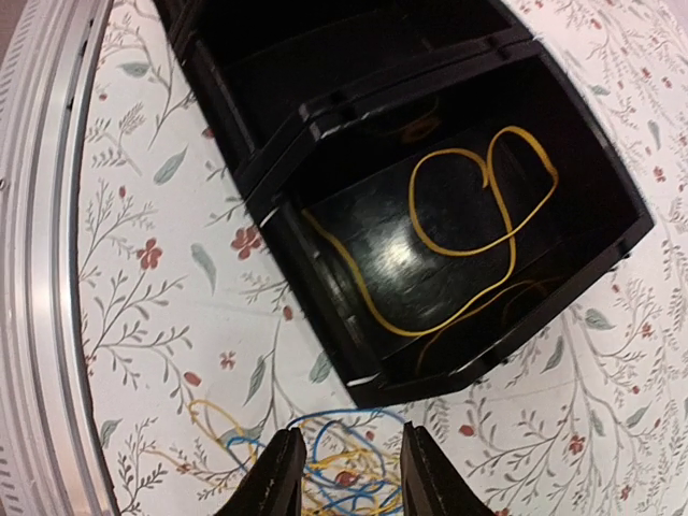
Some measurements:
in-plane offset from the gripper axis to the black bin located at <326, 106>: left 9 millimetres, up 82 millimetres
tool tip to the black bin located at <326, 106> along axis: 91 millimetres
